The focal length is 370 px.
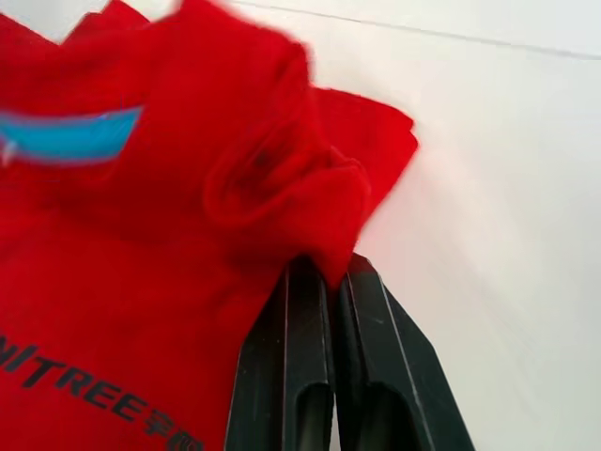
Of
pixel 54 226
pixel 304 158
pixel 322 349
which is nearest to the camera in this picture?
pixel 322 349

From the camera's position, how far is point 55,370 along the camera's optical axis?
104mm

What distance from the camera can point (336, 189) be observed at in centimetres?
7.7

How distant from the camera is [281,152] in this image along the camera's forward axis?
0.271 ft

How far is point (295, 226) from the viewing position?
0.07 metres

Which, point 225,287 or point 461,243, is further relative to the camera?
point 461,243

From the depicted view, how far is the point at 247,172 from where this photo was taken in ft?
0.28

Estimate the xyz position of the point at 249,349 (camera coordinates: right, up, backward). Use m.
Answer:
(-0.009, -0.021, -0.062)

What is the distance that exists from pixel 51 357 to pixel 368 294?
96 millimetres

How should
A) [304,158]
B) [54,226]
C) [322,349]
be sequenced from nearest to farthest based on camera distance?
[322,349]
[304,158]
[54,226]

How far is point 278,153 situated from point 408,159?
7.3cm

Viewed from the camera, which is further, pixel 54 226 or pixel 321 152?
pixel 54 226

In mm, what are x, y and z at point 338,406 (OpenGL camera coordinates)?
(7, -33, -66)

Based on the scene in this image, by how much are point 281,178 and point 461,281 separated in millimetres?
76

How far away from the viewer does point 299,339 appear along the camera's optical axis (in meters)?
0.06

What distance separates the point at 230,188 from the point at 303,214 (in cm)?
2.2

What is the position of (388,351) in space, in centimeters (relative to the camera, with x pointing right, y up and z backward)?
(1.4, -2.1, -6.0)

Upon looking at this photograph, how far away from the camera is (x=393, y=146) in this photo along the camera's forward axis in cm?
13.7

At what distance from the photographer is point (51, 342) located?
0.352 ft

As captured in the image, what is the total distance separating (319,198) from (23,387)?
98mm

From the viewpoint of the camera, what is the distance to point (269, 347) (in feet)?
0.20

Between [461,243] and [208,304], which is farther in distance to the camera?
[461,243]
